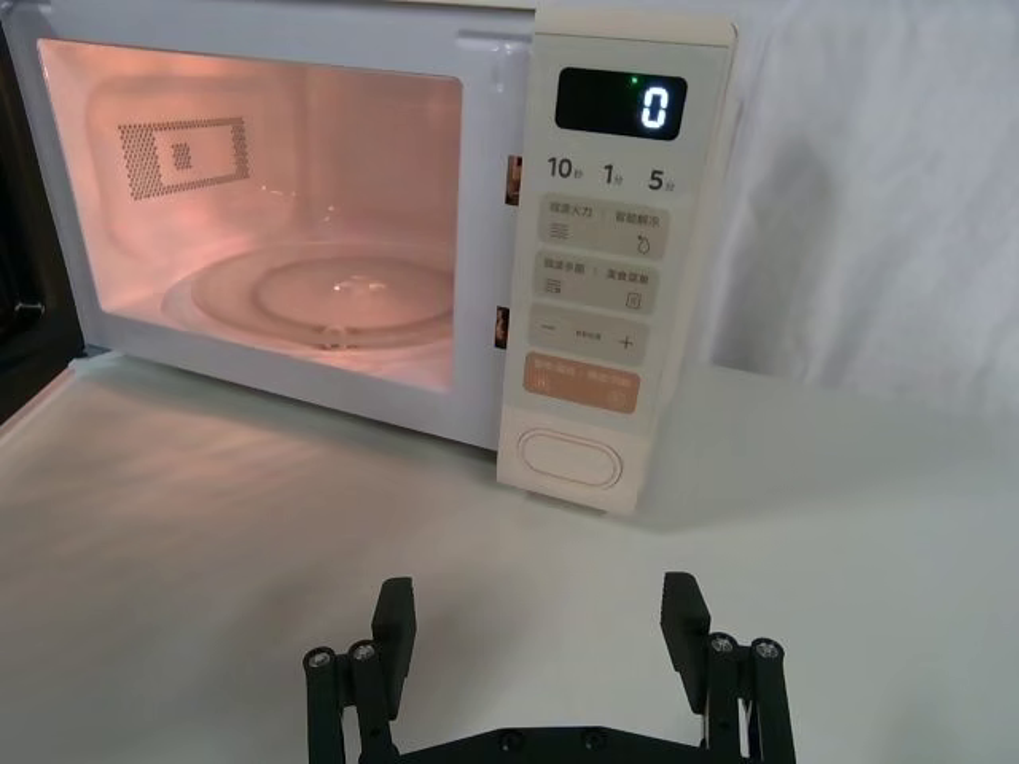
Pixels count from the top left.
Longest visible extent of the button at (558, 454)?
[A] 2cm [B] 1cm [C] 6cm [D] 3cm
C
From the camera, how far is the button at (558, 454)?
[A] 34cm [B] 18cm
A
